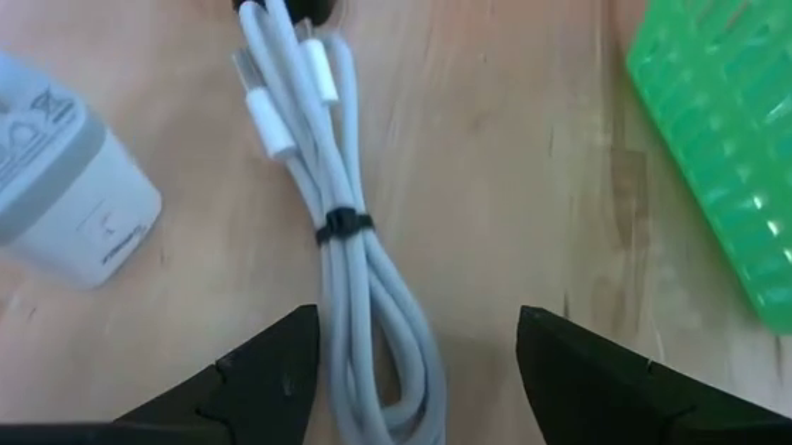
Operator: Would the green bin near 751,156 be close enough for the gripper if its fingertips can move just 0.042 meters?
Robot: no
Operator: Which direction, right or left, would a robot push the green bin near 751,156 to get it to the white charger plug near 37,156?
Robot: left
